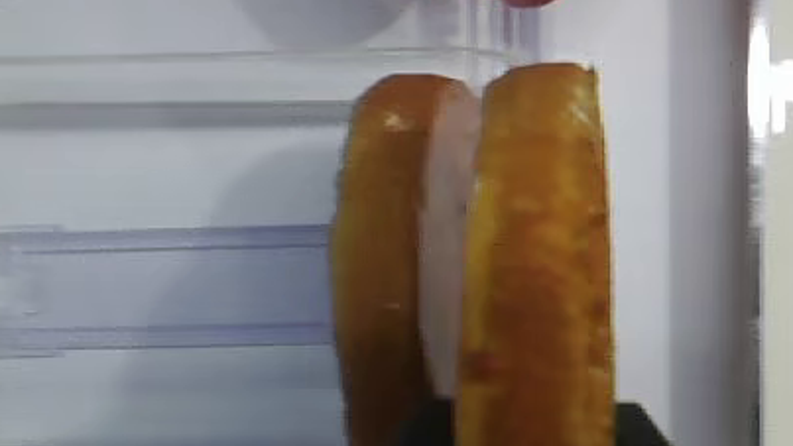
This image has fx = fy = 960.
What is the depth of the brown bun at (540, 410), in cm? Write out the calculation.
Real size ≈ 1.6 cm
Edges: (458, 410), (613, 411)
Size in the image = √((613 - 458)² + (411 - 410)²) = 155 px
Distance = focal length × real size / size in the image = 960 × 1.6 / 155 = 9.9 cm
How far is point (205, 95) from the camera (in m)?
0.280
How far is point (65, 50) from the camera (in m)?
0.285
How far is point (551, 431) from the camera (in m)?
0.097
